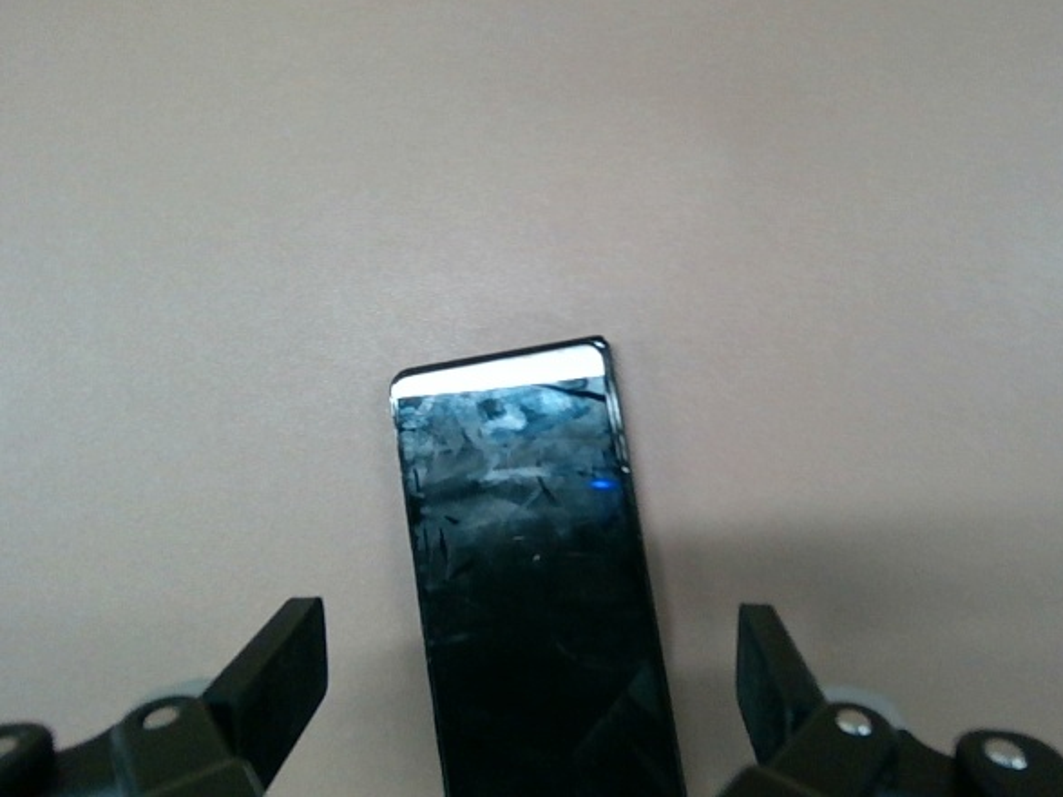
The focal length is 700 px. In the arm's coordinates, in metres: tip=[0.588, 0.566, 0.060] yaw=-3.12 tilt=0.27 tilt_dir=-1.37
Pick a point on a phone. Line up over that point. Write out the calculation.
Phone: pixel (540, 634)
Going straight down, the gripper lands at: (554, 586)
Offset right in the picture: about -0.005 m
Offset up in the picture: about -0.015 m
Picture right, in the arm's axes = (cos(yaw), sin(yaw)) = (cos(-3.12), sin(-3.12)) = (-1.000, -0.022)
Picture up, in the arm's axes = (-sin(yaw), cos(yaw)) = (0.022, -1.000)
Move = offset right * picture right + offset up * picture up = -0.005 * (-1.000, -0.022) + (-0.015) * (0.022, -1.000) = (0.005, 0.015) m
Goal = tip + move = (0.588, 0.566) + (0.005, 0.015) = (0.593, 0.581) m
Distance to move = sqrt(0.005^2 + 0.015^2) = 0.016 m
Already lined up (within 0.02 m)? 0.016 < 0.02, so yes
